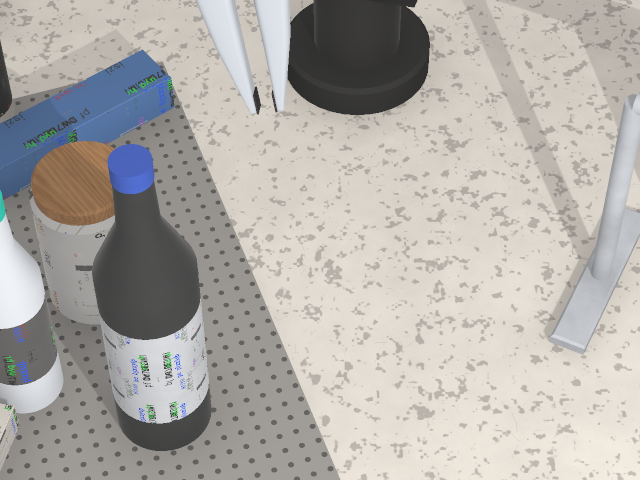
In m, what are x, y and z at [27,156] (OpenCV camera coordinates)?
(-0.258, -0.074, 1.464)

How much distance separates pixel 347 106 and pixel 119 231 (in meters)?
0.439

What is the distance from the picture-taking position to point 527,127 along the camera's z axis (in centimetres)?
153.8

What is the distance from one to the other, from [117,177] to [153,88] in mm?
428

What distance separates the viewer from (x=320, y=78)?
5.023 feet

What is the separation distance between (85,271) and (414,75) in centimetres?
38.9

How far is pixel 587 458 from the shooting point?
51.60 inches

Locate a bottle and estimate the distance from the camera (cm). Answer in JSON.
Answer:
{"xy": [150, 313], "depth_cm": 117.5}

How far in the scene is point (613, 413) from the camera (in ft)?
4.388

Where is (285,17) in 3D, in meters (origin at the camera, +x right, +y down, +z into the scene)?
(-0.023, -0.145, 1.083)

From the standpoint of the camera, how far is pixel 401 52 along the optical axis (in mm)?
1552

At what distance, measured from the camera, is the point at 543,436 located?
132.4cm

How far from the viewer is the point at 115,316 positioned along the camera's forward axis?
1.186 meters

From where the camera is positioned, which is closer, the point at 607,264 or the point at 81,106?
the point at 607,264

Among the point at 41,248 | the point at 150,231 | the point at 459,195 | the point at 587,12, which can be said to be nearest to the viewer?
the point at 150,231

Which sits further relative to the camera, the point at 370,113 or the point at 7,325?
the point at 370,113

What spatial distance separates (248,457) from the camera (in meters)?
1.310

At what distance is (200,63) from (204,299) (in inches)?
11.32
